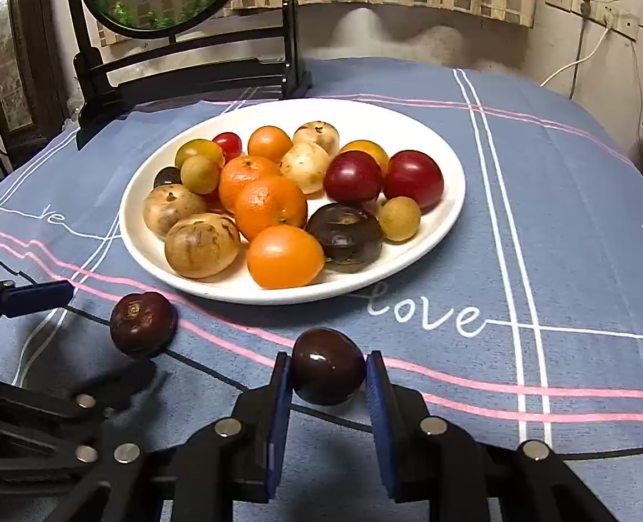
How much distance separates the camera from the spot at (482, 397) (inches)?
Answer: 5.5 inches
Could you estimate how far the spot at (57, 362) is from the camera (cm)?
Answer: 17.0 centimetres
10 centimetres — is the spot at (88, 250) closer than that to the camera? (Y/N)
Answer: N
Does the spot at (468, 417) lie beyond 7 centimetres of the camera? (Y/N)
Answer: Y
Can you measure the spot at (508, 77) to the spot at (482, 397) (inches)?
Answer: 21.1 inches
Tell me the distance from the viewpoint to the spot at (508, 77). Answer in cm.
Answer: 44.5 centimetres
